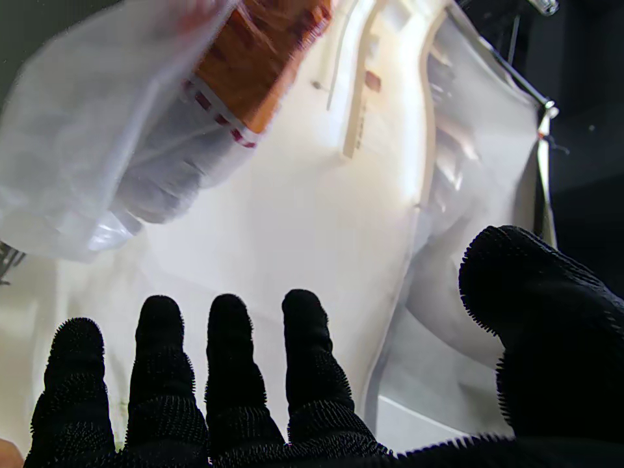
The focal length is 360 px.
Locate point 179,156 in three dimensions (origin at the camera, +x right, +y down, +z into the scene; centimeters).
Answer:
(-5.6, -3.3, 14.5)

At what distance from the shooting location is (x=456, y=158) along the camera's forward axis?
0.80 metres

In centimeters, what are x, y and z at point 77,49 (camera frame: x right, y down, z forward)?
(-7.5, -6.0, 10.5)

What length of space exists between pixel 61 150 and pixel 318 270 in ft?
1.57

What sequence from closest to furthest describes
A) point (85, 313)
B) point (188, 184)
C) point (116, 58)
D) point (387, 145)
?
point (116, 58), point (188, 184), point (85, 313), point (387, 145)

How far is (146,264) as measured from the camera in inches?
17.55

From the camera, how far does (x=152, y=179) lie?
0.16m

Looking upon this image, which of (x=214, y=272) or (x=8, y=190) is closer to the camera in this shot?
(x=8, y=190)

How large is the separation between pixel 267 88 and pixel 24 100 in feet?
0.27

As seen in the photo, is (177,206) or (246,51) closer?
(246,51)

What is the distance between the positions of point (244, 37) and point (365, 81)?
69.8 cm

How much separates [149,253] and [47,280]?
123 millimetres

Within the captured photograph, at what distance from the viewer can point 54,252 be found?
0.431ft

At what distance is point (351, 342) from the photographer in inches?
22.67

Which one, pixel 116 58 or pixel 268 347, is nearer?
pixel 116 58

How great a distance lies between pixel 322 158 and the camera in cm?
63.3

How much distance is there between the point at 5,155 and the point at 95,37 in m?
0.05

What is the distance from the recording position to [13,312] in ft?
1.19

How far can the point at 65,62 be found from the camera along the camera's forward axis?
10.6cm

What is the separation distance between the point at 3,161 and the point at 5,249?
37.2 cm

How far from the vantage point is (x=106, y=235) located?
146mm

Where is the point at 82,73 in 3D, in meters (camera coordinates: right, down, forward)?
(-0.074, -0.052, 0.106)

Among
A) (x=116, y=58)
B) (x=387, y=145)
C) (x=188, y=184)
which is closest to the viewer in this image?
(x=116, y=58)
